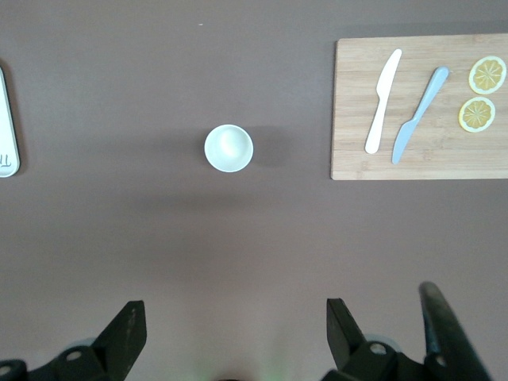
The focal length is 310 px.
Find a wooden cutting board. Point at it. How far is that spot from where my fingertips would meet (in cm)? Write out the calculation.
Where the fingertips would meet: pixel (235, 303), depth ~ 16.4 cm
Wooden cutting board: pixel (441, 151), depth ~ 53.8 cm
Ahead = object depth - fingertip depth = 53.8 - 16.4 = 37.4 cm
Right of the fingertips ~ 33.9 cm
Down from the fingertips ~ -13.1 cm
Straight-line distance = sqrt(ahead**2 + right**2 + down**2) = sqrt(37.4**2 + 33.9**2 + (-13.1)**2) = 52.1 cm
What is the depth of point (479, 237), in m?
0.585
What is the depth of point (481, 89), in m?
0.509
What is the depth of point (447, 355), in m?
0.112
